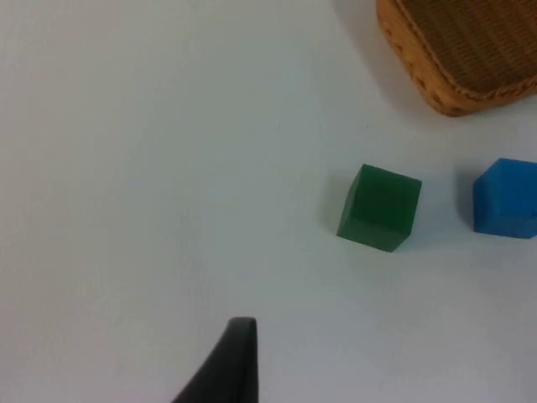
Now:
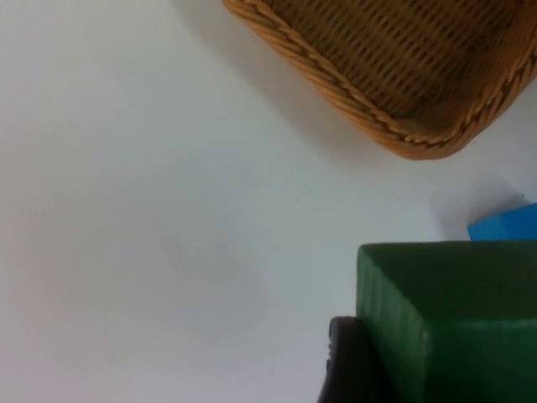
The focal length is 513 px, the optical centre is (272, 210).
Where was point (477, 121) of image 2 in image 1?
[501, 96]
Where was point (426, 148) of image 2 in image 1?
[466, 98]
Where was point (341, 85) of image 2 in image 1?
[425, 48]
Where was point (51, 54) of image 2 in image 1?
out of view
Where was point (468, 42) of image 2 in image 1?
[508, 76]
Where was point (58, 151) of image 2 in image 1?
[223, 43]
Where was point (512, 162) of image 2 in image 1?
[514, 157]
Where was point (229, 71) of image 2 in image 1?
[348, 39]
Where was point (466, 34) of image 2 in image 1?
[508, 71]
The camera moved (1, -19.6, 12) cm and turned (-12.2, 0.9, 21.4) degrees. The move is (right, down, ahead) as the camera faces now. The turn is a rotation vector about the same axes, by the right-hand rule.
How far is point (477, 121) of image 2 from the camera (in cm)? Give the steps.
Match in image 1: (501, 96)
Lens distortion: small
Without the rotation = (501, 96) rotated by (12.2, -0.9, -21.4) degrees = (429, -107)
Disparity in y = -107 - 121 = -228 px
Pixels from centre = -107 - 210 = -317 px
Depth = (focal length * move down - pixels from centre * move ahead) / disparity = (513 * (-19.6) - (-317) * 12) / (-228) = (-10054.8 - (-3804)) / (-228) = -6250.8 / (-228) = 27.4 cm
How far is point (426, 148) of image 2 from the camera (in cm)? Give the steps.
Match in image 1: (466, 98)
Lens distortion: small
Without the rotation = (466, 98) rotated by (12.2, -0.9, -21.4) degrees = (394, -90)
Disparity in y = -90 - 148 = -238 px
Pixels from centre = -90 - 210 = -300 px
Depth = (focal length * move down - pixels from centre * move ahead) / disparity = (513 * (-19.6) - (-300) * 12) / (-238) = (-10054.8 - (-3600)) / (-238) = -6454.8 / (-238) = 27.1 cm
